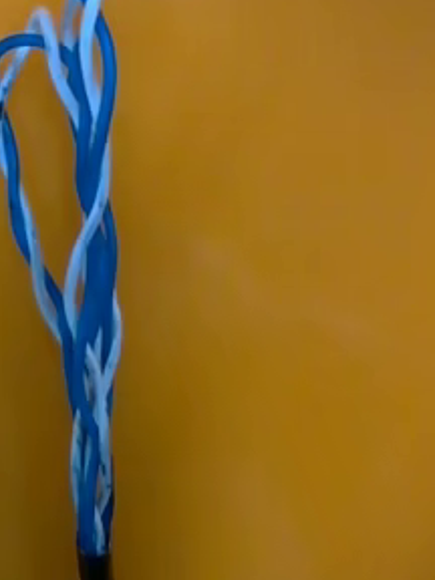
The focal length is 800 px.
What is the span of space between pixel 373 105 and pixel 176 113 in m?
0.020

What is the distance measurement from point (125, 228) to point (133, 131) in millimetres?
10

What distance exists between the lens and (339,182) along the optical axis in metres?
0.087

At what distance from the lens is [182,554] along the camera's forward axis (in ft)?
0.319

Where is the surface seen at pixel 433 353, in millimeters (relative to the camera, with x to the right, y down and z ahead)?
(24, 7, 94)

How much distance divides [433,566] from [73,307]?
56 mm

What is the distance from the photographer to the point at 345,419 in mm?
95

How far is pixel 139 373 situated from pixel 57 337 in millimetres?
10

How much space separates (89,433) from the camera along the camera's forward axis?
8.9 cm

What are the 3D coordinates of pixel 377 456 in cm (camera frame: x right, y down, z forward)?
(1.9, 2.0, 9.7)

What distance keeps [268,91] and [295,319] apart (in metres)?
0.025

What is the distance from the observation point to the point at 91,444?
0.293 feet

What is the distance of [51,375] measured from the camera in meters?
0.088

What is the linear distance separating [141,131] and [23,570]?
5.5 centimetres

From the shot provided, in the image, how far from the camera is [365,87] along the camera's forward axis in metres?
0.085

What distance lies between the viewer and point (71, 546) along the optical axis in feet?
0.309

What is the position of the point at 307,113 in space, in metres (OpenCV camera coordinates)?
(0.009, -0.018, 0.084)

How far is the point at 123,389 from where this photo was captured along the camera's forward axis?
0.090 meters
